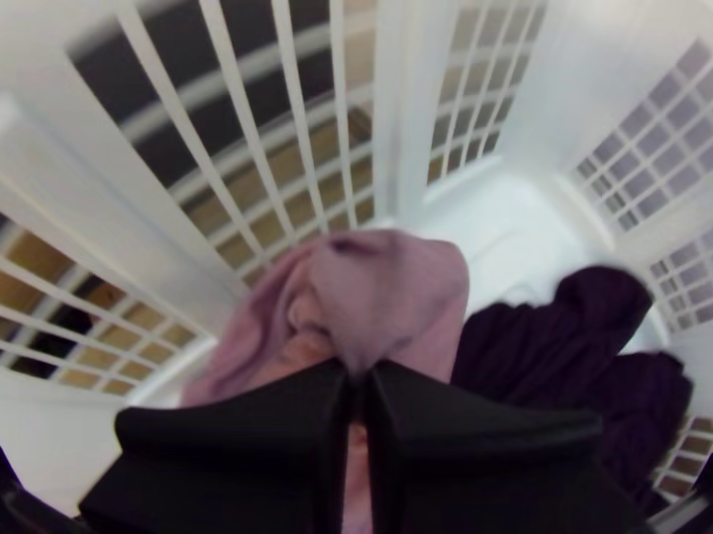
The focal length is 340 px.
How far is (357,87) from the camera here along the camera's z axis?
0.137 metres

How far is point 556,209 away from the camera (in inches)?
10.95

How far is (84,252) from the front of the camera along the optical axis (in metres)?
0.098

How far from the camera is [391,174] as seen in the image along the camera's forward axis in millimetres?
206

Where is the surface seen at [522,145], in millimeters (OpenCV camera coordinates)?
(146, -107, 262)

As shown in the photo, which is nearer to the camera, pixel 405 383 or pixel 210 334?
pixel 405 383

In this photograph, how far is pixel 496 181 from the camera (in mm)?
284

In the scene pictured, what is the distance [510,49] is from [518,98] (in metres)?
0.063

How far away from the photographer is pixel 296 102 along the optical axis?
0.411 feet

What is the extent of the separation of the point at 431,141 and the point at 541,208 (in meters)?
0.147

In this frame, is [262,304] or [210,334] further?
[210,334]

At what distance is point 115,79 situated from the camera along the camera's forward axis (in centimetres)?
6.8

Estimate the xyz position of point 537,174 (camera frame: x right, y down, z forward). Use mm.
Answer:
(167, -86, 277)

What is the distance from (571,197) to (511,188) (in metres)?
0.062

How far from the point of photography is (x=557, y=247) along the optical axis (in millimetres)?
265

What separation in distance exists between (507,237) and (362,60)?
19.8 cm

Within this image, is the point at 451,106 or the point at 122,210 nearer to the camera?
the point at 122,210

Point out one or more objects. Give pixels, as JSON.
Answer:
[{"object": "dark cloth", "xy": [550, 341]}]
